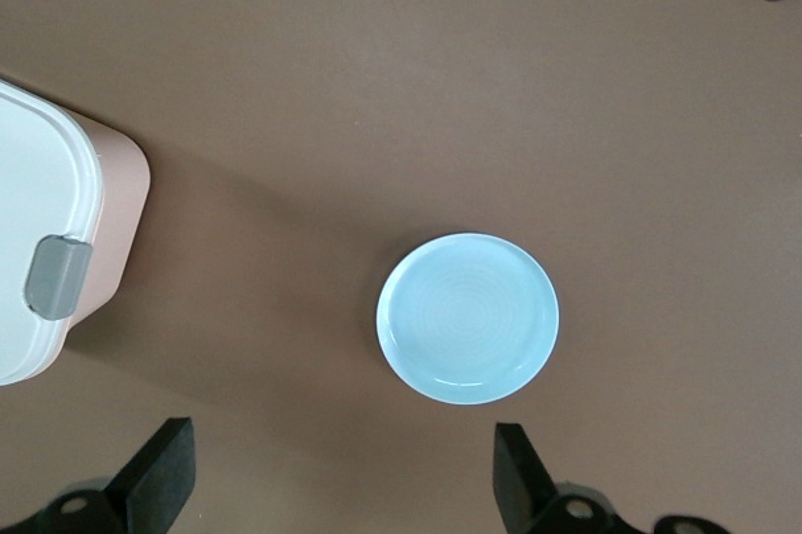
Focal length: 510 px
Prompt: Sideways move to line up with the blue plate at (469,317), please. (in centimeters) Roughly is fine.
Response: 11 right

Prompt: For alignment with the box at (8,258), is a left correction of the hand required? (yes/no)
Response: yes

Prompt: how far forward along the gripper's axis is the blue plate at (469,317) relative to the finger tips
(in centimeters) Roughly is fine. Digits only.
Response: 37

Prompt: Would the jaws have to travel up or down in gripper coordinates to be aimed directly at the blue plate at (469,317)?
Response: down

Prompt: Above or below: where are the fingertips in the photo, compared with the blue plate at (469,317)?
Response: below

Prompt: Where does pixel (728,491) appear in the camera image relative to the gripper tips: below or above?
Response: below

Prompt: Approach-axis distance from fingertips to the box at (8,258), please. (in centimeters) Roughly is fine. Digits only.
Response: 23

